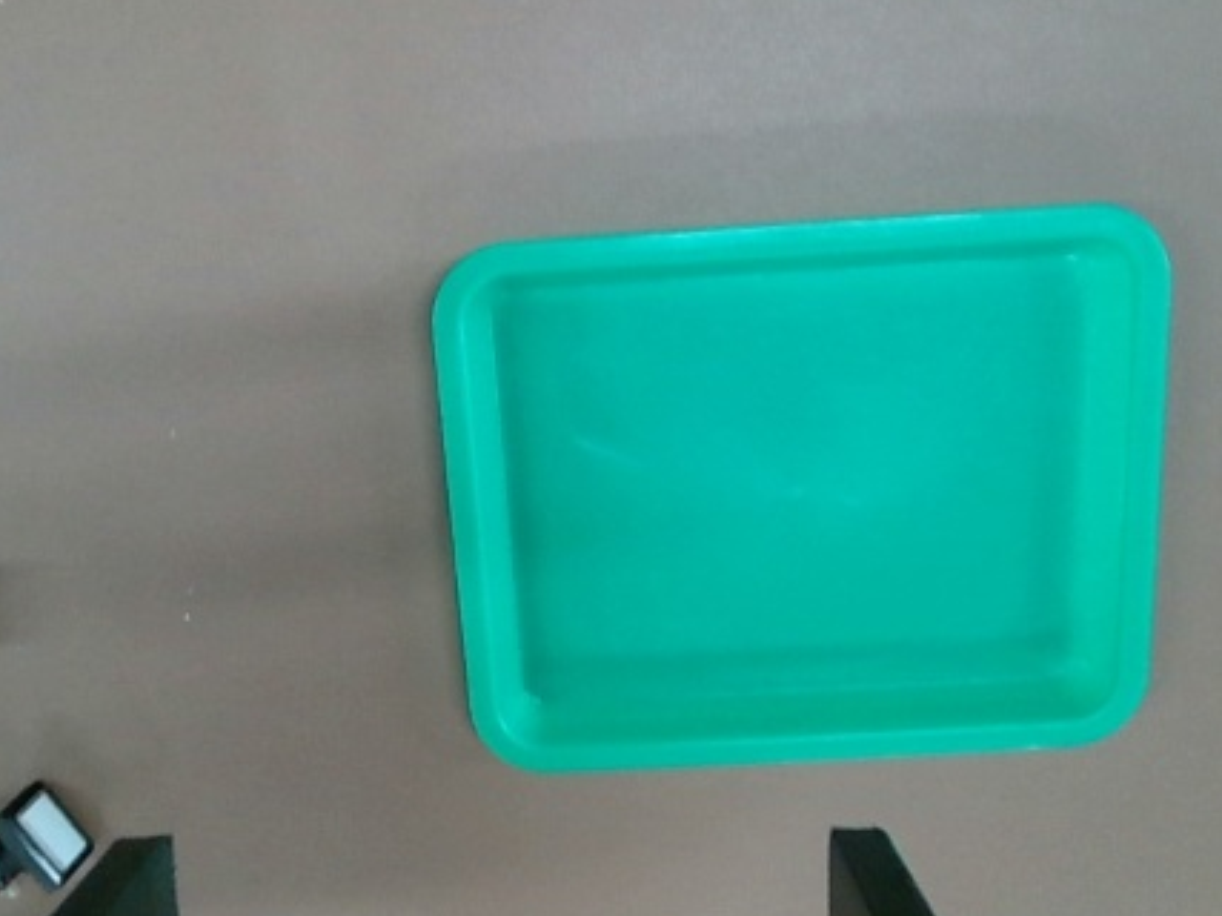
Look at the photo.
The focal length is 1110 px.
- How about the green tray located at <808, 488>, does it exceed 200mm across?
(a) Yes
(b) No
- a
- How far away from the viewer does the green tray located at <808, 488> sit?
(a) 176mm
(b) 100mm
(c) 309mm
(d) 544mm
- d
